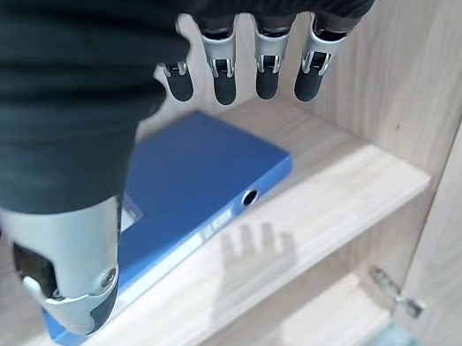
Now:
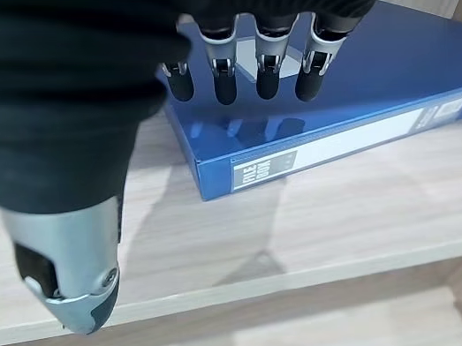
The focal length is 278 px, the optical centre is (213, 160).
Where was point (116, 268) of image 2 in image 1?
on the gripper
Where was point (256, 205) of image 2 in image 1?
[107, 344]
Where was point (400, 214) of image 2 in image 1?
[196, 314]
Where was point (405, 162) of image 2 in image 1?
[206, 262]
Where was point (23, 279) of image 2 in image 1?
on the gripper
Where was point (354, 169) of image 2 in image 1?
[174, 282]
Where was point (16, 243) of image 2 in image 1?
on the gripper
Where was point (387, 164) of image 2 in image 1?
[195, 268]
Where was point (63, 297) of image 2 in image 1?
on the gripper
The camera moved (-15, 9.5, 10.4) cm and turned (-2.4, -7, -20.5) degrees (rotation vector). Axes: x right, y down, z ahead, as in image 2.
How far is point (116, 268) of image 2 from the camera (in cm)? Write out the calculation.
Match in image 1: it moves with the camera, so can't triangulate
Estimated depth ≈ 8.5 cm
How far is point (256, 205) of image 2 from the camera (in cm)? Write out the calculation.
Match in image 1: (107, 344)
Lens distortion: small
With the camera's turn undone = (107, 344) rotated by (2.4, 7, 20.5) degrees = (95, 280)
Disparity in x = 95 − 256 = -161 px
Pixels from centre = 95 − 213 = -118 px
Depth = (focal length × move right − pixels from centre × move ahead) ÷ disparity = (278 × (-15) − (-118) × 10.4) ÷ (-161) = (-4170 − (-1227.2)) ÷ (-161) = -2942.8 ÷ (-161) = 18.3 cm
